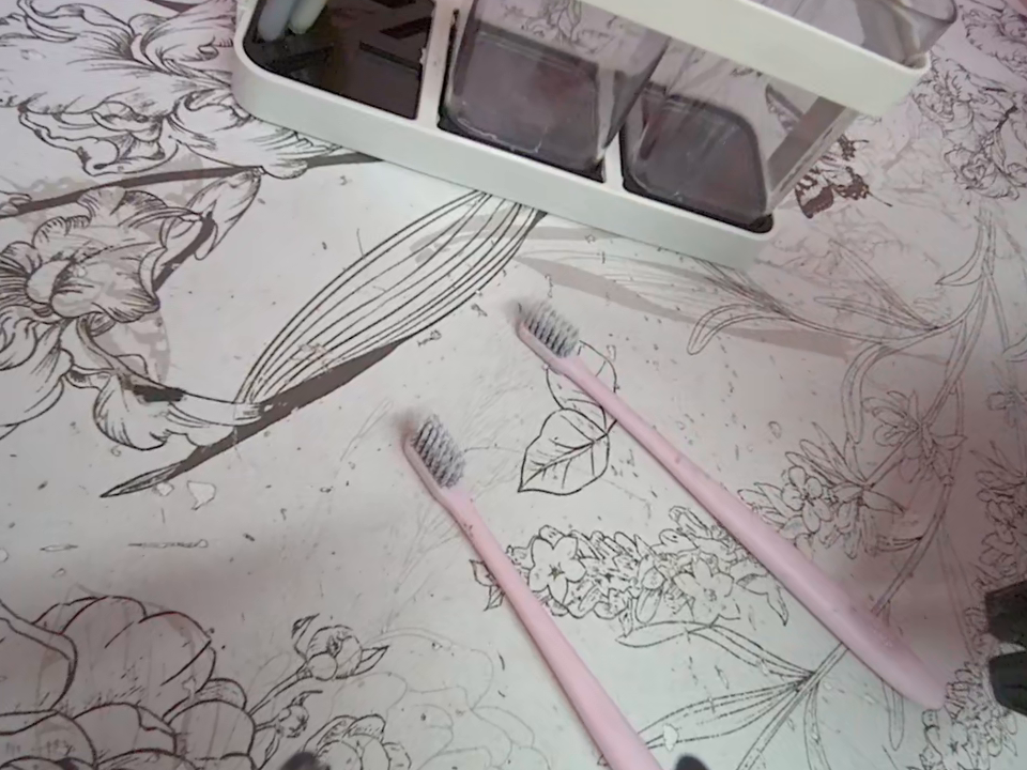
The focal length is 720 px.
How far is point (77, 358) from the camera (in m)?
0.202
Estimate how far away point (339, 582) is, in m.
0.196
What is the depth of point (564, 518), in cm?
22.8
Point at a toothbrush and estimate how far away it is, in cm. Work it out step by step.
Position in the image: (546, 332)
Edges: (522, 310), (940, 706)
Apparent span = √((940 − 522)² + (706 − 310)²) = 576 px
Actual span ≈ 18.9 cm
Depth = focal length × actual span ÷ apparent span = 720 × 18.9 ÷ 576 = 23.6 cm
